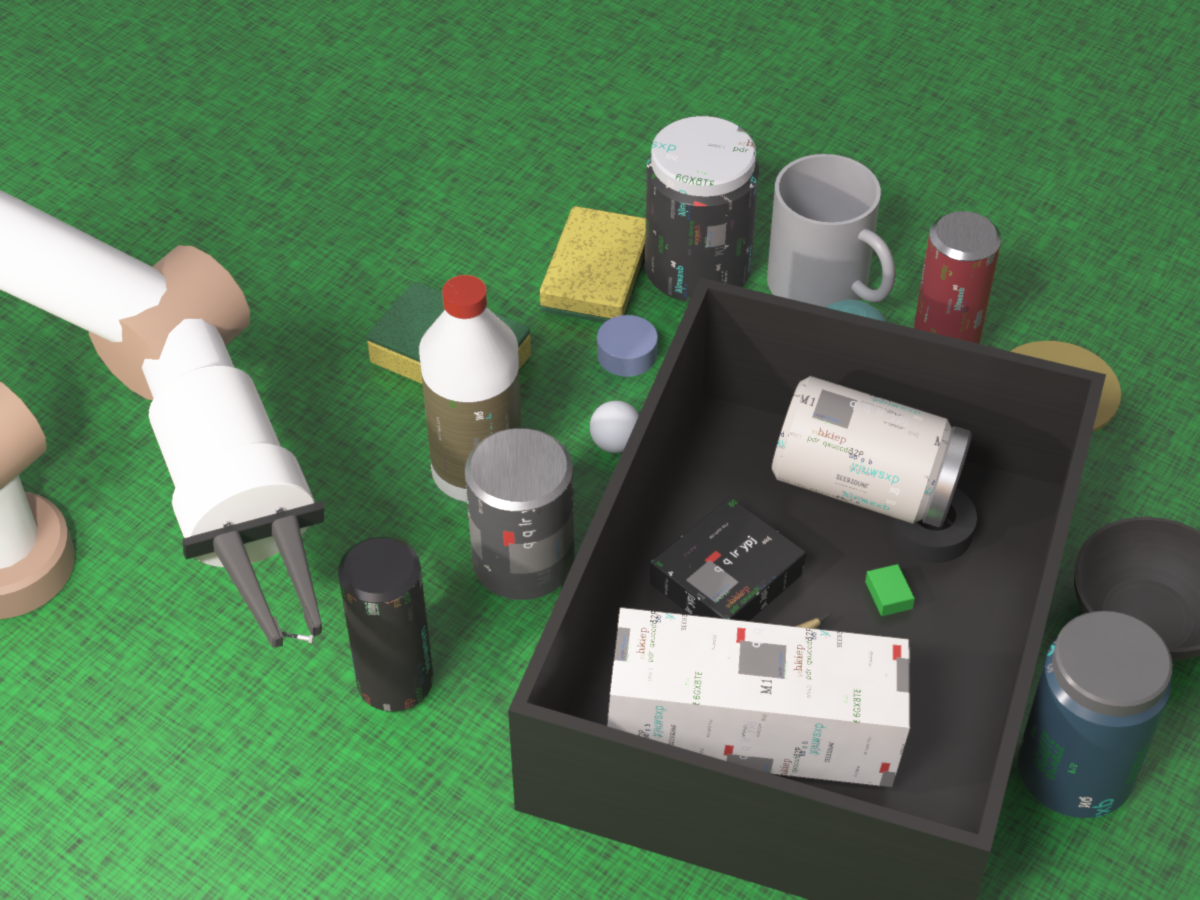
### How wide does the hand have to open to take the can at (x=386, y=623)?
around 0.05 m

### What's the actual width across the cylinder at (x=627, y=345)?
around 0.05 m

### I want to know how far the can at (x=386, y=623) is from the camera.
around 1.27 m

